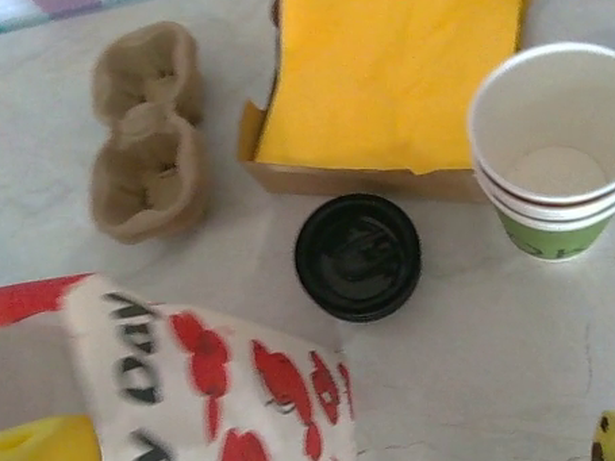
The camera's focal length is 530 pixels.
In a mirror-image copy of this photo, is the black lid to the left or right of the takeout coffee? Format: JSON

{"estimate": "right"}

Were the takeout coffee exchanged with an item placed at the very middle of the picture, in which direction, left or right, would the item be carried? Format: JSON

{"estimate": "right"}

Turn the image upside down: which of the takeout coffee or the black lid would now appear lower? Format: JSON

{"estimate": "the takeout coffee"}

